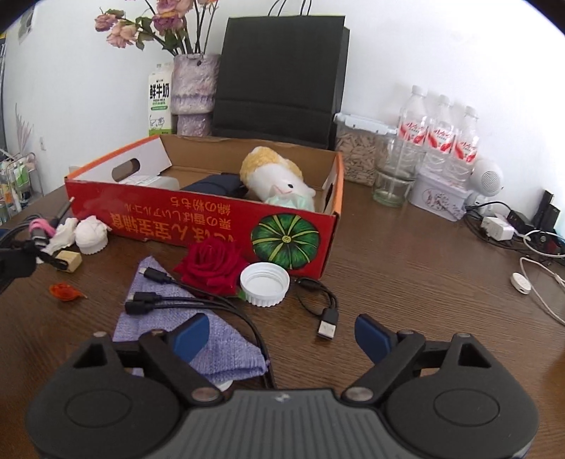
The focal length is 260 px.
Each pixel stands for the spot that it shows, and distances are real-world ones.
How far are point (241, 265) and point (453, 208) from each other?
1.315 feet

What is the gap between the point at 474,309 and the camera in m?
0.233

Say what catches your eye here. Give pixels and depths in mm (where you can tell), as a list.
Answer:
- white cap (265, 283): 216 mm
- purple pouch (226, 349): 150 mm
- black multi-head cable (212, 301)

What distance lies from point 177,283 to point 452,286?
0.291m

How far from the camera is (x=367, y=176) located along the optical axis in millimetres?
471

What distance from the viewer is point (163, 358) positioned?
2.74 inches

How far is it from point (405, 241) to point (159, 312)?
1.009ft

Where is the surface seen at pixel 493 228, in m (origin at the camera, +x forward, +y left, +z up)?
(0.386, -0.406, 0.051)

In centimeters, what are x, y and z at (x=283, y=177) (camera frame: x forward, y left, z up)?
(29.2, -0.1, 8.9)

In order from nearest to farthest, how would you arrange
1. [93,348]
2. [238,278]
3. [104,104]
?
[93,348]
[238,278]
[104,104]

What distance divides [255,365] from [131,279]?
15.4 cm

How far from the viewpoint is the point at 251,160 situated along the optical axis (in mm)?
317

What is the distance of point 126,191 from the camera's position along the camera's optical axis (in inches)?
8.76

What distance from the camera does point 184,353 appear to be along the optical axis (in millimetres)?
99

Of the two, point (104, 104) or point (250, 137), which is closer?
point (250, 137)

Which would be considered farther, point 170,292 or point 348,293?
point 348,293

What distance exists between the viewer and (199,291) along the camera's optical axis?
7.76 inches

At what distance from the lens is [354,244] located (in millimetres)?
310
